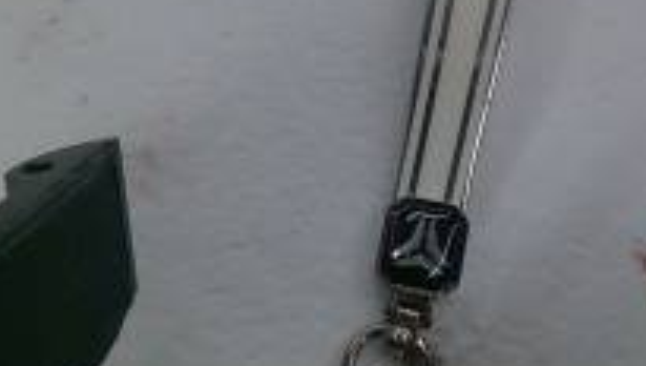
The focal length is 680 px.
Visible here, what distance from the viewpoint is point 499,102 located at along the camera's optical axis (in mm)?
145

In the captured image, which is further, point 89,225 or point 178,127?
point 178,127

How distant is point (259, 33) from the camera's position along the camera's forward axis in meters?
0.15

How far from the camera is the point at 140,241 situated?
142mm

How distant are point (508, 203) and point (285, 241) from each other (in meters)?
0.05

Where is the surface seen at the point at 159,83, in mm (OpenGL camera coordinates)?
(-35, 22, -151)

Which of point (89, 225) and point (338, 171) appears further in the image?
point (338, 171)

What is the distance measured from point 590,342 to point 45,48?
131mm

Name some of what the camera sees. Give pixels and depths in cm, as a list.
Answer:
- keychain [452, 134]: 13.3 cm

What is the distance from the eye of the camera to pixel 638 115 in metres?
0.14

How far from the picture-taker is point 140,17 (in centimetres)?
15.5

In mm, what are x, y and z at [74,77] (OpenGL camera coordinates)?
(-54, 23, -152)

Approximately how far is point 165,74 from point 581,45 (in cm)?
9.2

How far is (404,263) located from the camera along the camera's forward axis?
129 millimetres

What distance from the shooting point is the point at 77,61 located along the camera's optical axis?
15.3 cm

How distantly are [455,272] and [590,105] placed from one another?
49 mm

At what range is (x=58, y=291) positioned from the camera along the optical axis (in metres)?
0.08

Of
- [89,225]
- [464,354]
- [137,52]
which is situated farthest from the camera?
[137,52]
